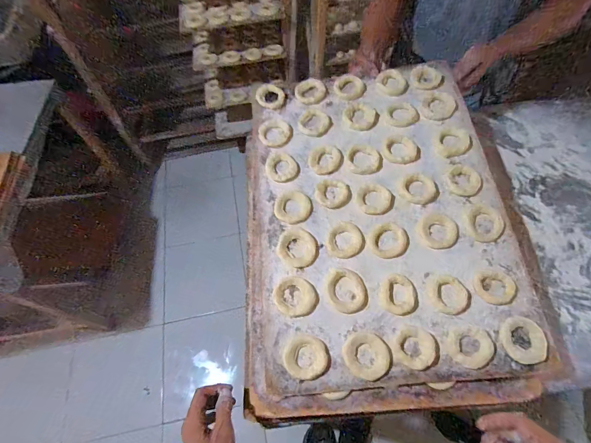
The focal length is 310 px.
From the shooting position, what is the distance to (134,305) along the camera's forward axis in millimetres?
1546

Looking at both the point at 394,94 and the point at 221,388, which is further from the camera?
the point at 394,94

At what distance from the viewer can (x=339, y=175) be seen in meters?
0.574

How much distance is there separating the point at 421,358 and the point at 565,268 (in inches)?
14.52

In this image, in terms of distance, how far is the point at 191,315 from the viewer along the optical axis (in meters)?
1.523

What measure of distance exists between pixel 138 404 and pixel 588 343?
1.591 m

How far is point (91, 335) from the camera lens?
55.47 inches

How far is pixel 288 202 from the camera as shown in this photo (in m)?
0.567

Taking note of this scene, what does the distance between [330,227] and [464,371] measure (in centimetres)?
28.6

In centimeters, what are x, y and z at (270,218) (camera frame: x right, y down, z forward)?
(-4.5, -0.5, 56.2)

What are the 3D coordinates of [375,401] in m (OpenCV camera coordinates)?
(0.117, 0.262, 0.453)

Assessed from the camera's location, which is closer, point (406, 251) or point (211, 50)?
point (406, 251)

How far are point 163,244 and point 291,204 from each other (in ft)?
4.135

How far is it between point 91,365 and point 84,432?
277mm

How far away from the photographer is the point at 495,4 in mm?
792

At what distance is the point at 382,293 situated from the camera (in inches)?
19.27

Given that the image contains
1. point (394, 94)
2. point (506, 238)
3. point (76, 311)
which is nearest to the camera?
point (506, 238)

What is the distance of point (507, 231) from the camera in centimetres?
51.4

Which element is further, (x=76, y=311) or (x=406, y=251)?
(x=76, y=311)

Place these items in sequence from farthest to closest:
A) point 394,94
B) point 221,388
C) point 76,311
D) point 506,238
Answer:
point 76,311
point 394,94
point 506,238
point 221,388

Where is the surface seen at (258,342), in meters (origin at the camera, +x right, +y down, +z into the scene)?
(-0.059, 0.191, 0.492)

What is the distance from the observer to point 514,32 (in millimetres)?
816

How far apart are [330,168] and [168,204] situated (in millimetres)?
1344
